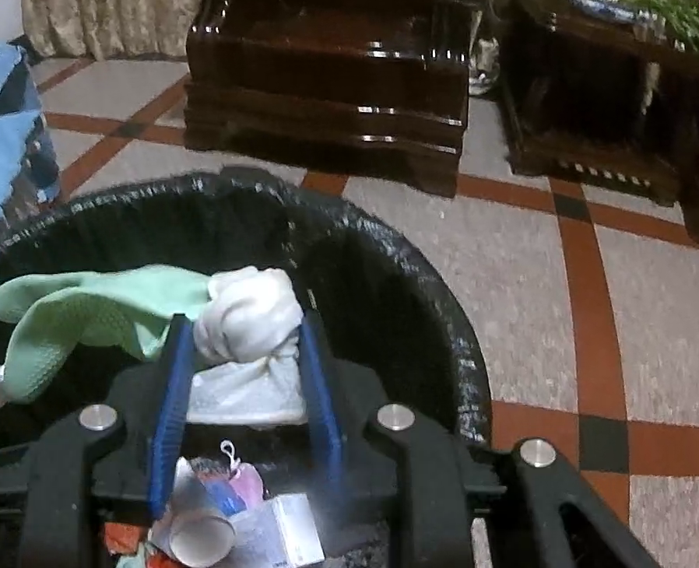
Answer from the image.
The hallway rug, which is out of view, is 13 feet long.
What's the camera depth reading for the bin @ (x=409, y=264)? Answer in centimetres. Tell me briefly. -> Its depth is about 27.7 centimeters.
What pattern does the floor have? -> The floor has pale speckled squares bordered by reddish-brown bands, with dark squares where the bands cross.
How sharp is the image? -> Somewhat soft and grainy
What's the as-the-crow-flies distance from point (x=369, y=441) to the bin @ (x=409, y=264)? Answer in centimetres. Tell me briefly. -> Estimated: 20.3 centimeters.
i need the depth for point (x=158, y=164)
Answer in centimetres. Tell me briefly. -> I'd say 127.6 centimeters.
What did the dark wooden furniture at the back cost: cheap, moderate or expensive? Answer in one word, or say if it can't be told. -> Unknown
how far between the green rubber glove @ (x=82, y=310) and point (x=325, y=5)
Answer in centimetres. Tell me briefly. -> Looks like 163.9 centimeters.
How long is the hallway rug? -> The hallway rug is 13 feet long.
